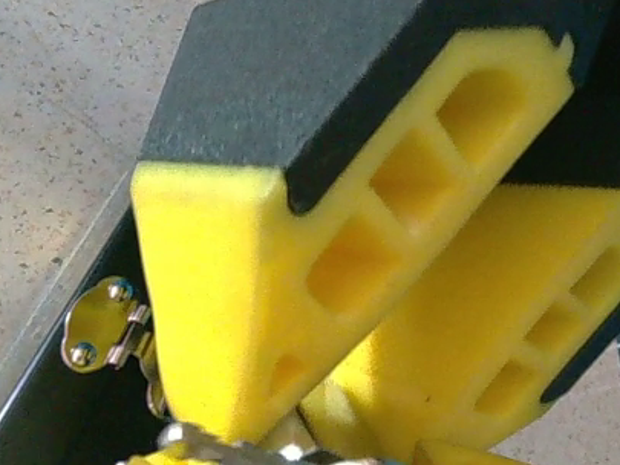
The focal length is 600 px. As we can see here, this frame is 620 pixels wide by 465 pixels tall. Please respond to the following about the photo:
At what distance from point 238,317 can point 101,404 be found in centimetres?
24.8

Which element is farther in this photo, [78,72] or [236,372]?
[78,72]

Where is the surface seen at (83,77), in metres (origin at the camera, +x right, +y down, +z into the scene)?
(-0.136, -0.093, 0.361)

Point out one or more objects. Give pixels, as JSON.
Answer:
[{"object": "small brass hinge plate", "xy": [104, 326]}]

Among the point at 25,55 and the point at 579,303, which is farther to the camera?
the point at 25,55

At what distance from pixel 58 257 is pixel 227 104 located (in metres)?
0.27

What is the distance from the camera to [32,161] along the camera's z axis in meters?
0.32

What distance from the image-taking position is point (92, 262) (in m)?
0.32

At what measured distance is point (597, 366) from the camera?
54.2cm

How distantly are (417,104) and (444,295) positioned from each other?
4.5 centimetres

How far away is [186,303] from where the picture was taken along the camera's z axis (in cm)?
7.6

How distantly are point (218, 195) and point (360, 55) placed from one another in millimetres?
21

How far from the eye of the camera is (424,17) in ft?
0.20

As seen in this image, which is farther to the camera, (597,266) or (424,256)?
(597,266)

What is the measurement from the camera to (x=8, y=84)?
332mm

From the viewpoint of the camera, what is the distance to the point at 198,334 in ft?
0.24

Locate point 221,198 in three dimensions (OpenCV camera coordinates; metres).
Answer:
(-0.010, -0.004, 0.066)

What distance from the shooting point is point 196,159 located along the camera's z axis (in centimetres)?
7.4
